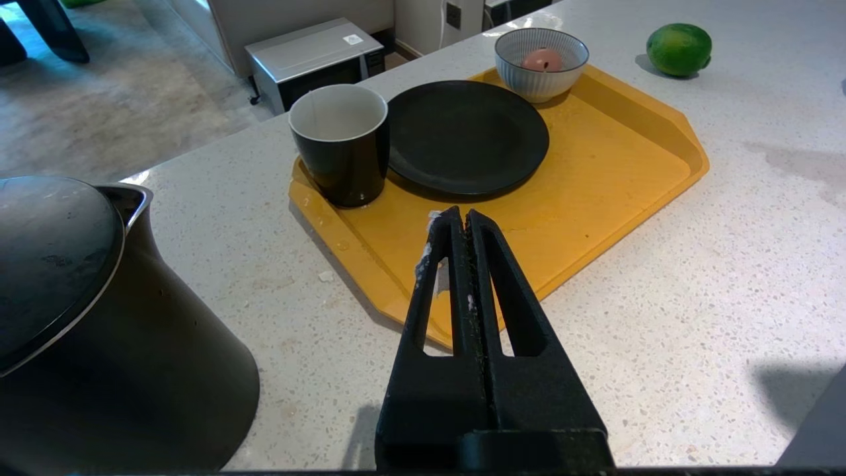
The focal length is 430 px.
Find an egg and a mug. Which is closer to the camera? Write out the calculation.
Egg: pixel (542, 59), depth ≈ 54.6 cm
Mug: pixel (340, 148), depth ≈ 36.8 cm
Comparison: 36.8 < 54.6
Answer: mug
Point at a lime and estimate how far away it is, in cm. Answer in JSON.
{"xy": [679, 48], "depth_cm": 57.0}
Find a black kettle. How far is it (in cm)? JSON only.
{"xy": [98, 330], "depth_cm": 17.6}
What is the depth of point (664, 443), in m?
0.300
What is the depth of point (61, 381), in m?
0.169
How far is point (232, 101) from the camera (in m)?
1.971
